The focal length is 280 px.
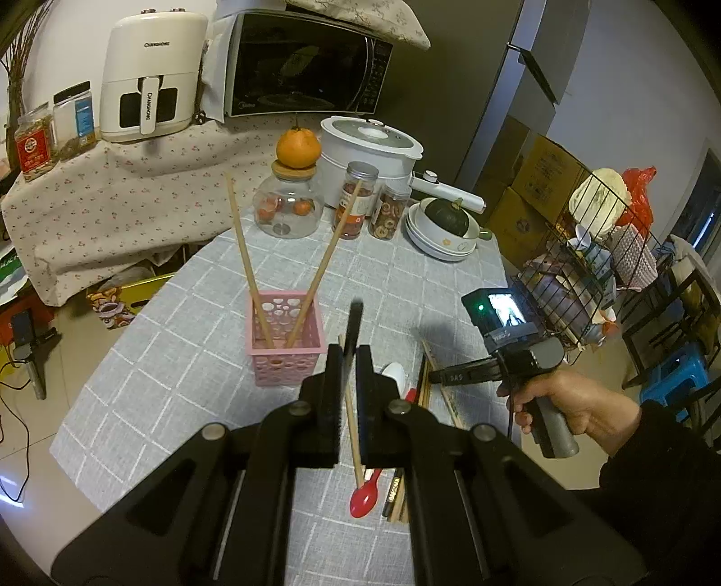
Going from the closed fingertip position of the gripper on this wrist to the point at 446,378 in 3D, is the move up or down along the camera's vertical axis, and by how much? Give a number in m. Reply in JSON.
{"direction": "down", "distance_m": 0.073}

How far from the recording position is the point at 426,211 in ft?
1.792

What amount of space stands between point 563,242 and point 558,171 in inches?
21.63

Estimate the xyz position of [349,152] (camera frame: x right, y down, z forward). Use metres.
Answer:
(0.002, -0.256, 0.497)

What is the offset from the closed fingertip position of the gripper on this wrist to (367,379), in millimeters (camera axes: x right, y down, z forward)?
(7, -1, -38)

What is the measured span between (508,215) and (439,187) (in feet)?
2.403

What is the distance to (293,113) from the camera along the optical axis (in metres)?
0.604

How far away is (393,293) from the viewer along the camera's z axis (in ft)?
1.569

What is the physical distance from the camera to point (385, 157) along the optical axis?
0.496 metres

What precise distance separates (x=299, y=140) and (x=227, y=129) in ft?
0.820

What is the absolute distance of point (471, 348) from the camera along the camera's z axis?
16.99 inches

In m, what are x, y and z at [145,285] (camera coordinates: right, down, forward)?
(-0.458, 0.003, 0.505)

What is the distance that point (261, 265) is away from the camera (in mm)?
449

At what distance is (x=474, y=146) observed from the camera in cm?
71.0

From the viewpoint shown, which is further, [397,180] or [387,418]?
[397,180]

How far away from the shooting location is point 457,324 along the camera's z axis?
1.519 feet

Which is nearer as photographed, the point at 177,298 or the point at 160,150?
the point at 177,298

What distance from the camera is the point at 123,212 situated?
44.5 centimetres

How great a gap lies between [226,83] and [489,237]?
26.95 inches

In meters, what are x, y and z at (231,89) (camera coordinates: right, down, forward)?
(-0.236, -0.395, 0.421)

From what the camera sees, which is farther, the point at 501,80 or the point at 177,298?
the point at 501,80

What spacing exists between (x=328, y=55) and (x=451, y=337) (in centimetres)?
66.5

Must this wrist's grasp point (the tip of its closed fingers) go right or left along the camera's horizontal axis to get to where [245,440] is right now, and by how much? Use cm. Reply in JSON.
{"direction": "left", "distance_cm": 2.9}

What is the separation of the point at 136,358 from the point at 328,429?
0.350 meters

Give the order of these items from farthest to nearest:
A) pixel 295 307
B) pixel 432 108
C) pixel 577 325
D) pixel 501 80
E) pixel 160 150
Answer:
pixel 432 108 → pixel 501 80 → pixel 577 325 → pixel 160 150 → pixel 295 307

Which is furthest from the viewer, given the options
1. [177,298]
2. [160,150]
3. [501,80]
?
[501,80]

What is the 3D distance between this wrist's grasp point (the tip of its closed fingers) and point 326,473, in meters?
0.219
